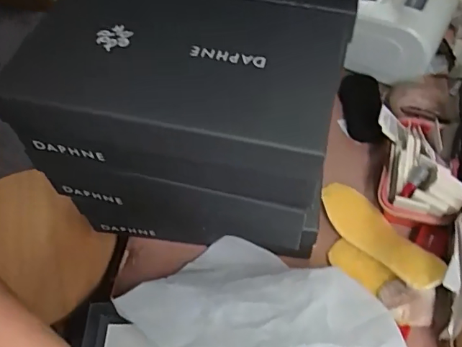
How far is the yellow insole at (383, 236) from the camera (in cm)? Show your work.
Edge pixels: (321, 191), (436, 286)
Physical size ≈ 19.2 cm
Size in pixels = √((436 - 321)² + (286 - 191)²) = 149 px
Focal length ≈ 470 px
Distance from the camera = focal length · physical size / size in pixels = 470 · 19.2 / 149 = 60.6 cm
